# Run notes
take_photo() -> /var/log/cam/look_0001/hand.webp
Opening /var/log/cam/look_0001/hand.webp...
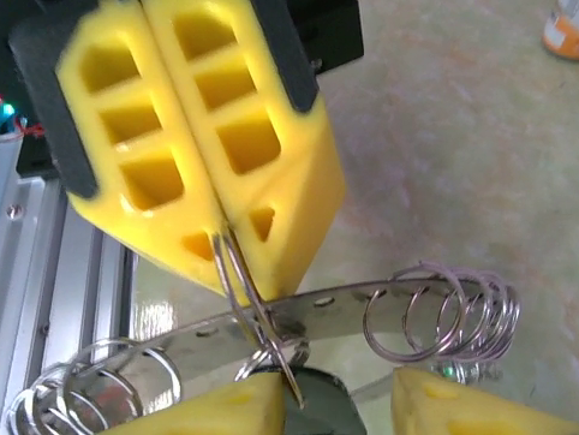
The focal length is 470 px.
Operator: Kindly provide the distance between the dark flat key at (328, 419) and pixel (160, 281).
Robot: About 22.5 centimetres, straight-line.
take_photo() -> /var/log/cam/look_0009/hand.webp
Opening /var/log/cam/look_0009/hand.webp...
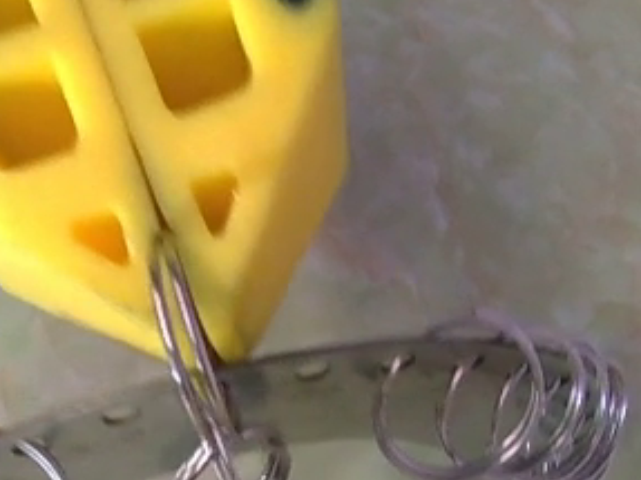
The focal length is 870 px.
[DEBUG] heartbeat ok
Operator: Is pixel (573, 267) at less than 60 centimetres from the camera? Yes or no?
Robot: yes
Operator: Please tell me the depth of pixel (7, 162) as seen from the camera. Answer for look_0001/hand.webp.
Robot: About 38.5 centimetres.
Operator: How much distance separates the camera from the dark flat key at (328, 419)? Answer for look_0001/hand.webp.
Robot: About 11.1 centimetres from the camera.
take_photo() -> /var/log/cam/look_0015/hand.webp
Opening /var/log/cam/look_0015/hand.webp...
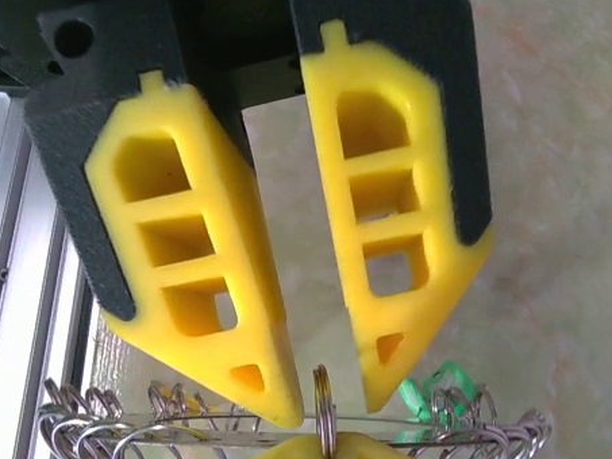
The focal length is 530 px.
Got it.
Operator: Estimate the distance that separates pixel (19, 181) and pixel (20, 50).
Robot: 26.4 centimetres
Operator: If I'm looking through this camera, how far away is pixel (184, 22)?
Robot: It's roughly 9.1 centimetres from the lens.
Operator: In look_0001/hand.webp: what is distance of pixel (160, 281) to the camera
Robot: Depth: 31.6 centimetres.
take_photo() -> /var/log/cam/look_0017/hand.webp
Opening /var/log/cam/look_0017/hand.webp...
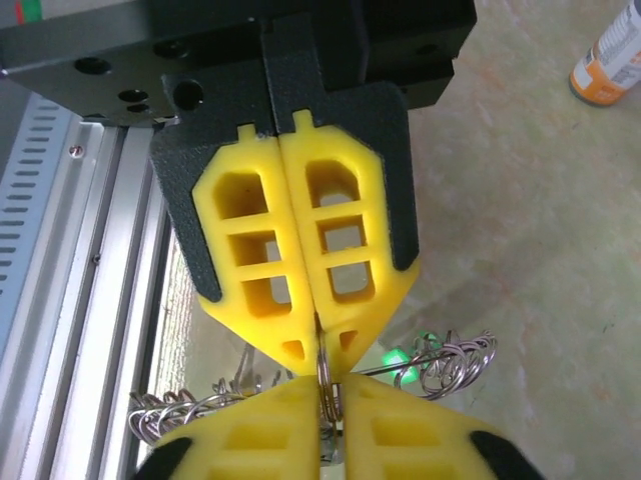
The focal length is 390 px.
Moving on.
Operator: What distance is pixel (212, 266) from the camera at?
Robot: Looks like 8.6 centimetres.
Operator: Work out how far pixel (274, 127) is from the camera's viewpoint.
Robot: Around 7.8 centimetres.
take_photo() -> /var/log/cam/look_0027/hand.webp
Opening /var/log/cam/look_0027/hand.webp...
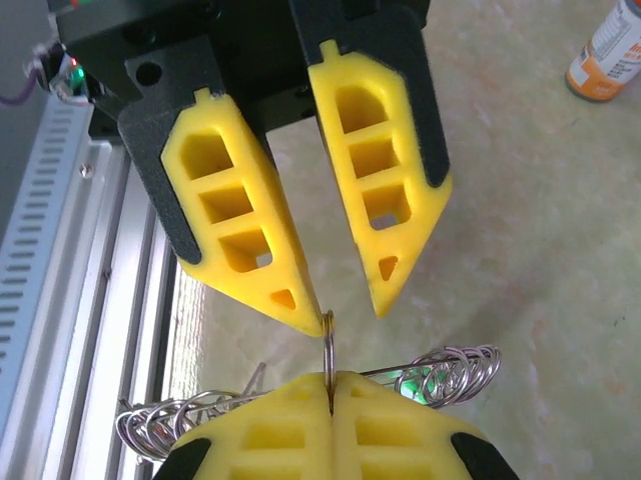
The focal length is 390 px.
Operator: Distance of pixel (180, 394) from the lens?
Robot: It's roughly 26.7 centimetres from the lens.
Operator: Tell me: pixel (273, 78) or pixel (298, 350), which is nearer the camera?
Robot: Pixel (273, 78) is nearer.
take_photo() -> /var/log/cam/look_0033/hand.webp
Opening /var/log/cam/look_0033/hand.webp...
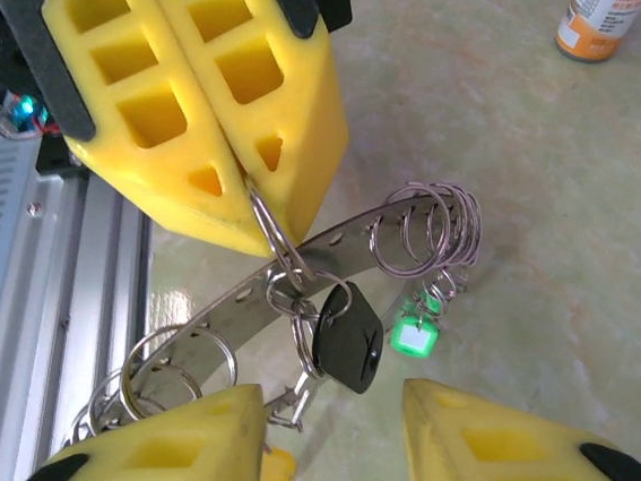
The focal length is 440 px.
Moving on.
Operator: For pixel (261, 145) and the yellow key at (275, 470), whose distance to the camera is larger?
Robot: The yellow key at (275, 470), I'd say.
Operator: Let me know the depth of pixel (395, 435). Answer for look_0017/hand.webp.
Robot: 7.2 centimetres or so.
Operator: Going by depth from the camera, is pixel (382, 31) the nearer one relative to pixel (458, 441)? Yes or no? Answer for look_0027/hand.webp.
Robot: no
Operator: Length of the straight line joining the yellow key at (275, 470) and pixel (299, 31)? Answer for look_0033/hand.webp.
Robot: 21.5 centimetres or so.
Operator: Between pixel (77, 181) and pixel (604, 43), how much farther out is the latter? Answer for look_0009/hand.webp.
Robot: 31.0 centimetres.
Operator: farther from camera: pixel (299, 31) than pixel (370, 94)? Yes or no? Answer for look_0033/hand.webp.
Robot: no
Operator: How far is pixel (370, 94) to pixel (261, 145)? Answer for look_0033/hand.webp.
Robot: 32.3 centimetres or so.
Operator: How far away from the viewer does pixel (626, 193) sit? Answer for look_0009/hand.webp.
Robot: 35.0 centimetres.
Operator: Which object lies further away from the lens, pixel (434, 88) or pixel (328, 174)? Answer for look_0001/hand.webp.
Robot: Probably pixel (434, 88).
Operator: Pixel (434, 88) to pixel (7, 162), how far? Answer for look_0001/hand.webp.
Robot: Just about 35.3 centimetres.
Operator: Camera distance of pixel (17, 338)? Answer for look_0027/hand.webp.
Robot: Pixel (17, 338) sits about 27.7 centimetres away.
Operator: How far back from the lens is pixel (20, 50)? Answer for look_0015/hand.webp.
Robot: Depth: 9.4 centimetres.
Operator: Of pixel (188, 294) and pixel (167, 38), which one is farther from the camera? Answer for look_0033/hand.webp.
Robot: I'd go with pixel (188, 294).
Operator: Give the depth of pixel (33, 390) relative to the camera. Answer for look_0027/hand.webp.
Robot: It's roughly 26.4 centimetres from the lens.
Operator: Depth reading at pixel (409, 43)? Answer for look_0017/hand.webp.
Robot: About 9.7 centimetres from the camera.
